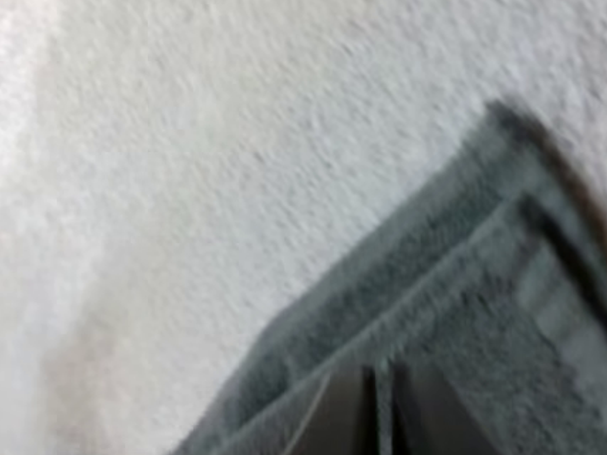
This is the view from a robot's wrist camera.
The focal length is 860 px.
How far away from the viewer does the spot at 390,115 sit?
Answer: 20.7 cm
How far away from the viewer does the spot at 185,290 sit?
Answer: 32.2 cm
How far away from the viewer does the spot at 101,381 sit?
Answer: 41.5 cm
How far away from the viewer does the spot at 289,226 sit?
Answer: 25.4 cm
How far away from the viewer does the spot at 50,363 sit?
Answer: 48.3 cm
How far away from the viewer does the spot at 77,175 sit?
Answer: 40.2 cm
